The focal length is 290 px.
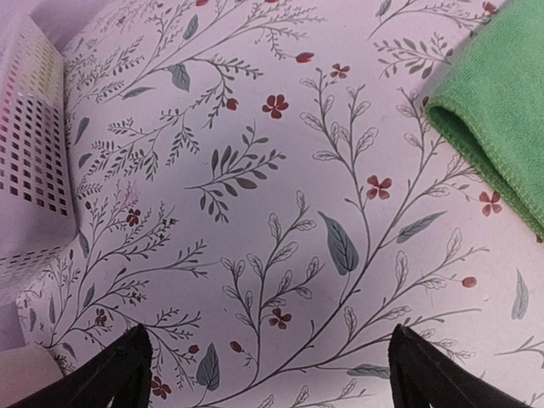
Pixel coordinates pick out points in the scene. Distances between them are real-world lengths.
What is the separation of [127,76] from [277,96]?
0.531 ft

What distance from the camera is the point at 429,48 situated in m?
0.143

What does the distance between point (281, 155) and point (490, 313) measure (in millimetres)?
145

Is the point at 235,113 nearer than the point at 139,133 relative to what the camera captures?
Yes

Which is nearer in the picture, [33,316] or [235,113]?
[235,113]

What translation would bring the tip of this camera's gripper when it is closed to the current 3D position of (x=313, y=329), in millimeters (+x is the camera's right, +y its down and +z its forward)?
(23, 16, 47)

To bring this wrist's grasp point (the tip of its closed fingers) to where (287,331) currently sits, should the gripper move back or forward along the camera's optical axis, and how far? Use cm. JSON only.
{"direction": "forward", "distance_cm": 5.2}

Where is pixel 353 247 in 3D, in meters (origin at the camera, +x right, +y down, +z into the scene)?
(0.043, 0.024, 0.142)

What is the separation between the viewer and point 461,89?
11.5 cm

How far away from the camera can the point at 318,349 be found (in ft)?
0.453

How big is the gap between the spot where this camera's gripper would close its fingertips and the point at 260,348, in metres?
0.063

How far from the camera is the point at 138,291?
0.185 m

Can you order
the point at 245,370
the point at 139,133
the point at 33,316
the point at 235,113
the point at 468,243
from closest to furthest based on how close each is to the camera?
the point at 468,243, the point at 245,370, the point at 235,113, the point at 139,133, the point at 33,316

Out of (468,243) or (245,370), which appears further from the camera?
(245,370)

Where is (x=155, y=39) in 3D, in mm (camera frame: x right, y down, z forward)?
(-108, -152, 232)

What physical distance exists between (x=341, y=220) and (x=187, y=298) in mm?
105

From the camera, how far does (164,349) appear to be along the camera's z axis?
0.557 feet

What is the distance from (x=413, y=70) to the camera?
14.5cm

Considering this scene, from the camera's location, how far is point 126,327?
184 mm

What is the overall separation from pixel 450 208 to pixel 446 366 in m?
0.089

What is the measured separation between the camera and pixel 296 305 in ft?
0.481

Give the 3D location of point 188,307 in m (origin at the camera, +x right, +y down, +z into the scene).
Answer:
(-0.051, 0.067, 0.169)

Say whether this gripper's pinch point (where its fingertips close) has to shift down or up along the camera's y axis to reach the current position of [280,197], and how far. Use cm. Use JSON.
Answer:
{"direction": "up", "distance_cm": 5.3}

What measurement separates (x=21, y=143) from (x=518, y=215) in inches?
13.27

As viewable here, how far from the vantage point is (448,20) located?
14.1 centimetres

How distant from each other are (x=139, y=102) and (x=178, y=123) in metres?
0.056

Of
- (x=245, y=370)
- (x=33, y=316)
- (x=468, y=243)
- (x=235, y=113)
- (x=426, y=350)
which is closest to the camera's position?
(x=426, y=350)
